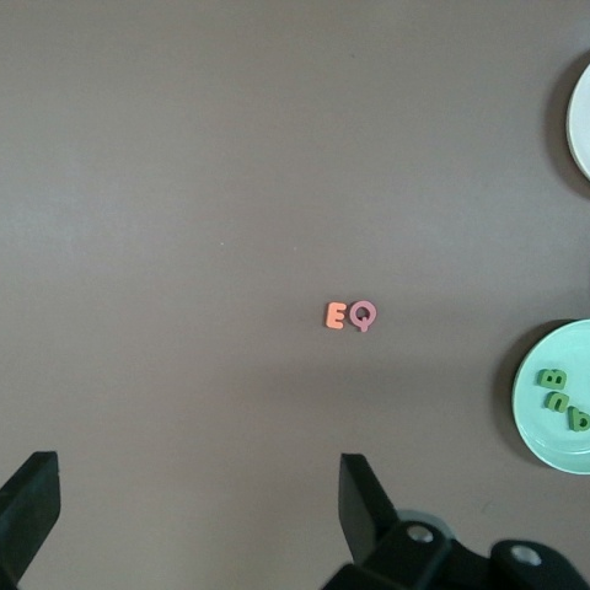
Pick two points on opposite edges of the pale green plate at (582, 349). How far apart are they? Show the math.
Physical size ≈ 18.5 cm
Edge pixels: (565, 326), (565, 471)
Apparent size = 471 - 326 = 145 px
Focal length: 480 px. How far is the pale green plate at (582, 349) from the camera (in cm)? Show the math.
Distance from the camera = focal length × physical size / apparent size = 480 × 18.5 / 145 = 61.2 cm
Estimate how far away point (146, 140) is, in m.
0.578
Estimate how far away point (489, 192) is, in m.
0.592
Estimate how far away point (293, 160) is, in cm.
58.4
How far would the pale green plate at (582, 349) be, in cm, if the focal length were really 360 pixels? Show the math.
Distance from the camera = focal length × physical size / apparent size = 360 × 18.5 / 145 = 45.9 cm
